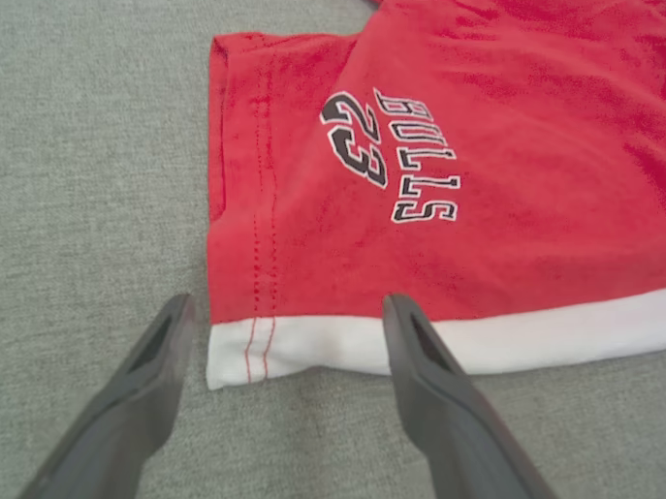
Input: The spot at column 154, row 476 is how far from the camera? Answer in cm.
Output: 11.5
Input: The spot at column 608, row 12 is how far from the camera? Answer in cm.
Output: 25.3
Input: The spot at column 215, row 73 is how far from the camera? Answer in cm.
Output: 18.2
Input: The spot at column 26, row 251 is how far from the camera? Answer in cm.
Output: 12.9
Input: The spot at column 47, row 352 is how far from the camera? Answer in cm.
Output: 11.9
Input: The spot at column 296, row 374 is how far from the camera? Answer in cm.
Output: 13.8
